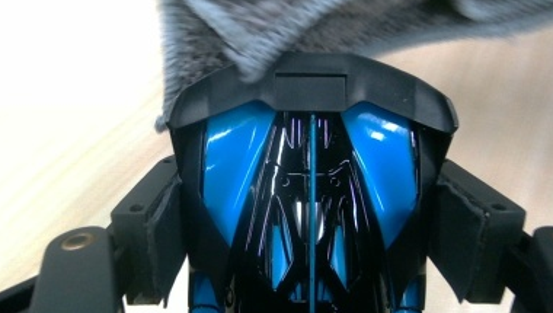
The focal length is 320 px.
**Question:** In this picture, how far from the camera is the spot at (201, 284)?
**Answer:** 7.7 centimeters.

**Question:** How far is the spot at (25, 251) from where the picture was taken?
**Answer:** 14.4 centimeters.

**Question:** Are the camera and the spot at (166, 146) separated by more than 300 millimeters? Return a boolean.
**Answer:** False

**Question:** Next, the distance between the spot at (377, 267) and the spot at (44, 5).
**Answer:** 26.9 centimeters.

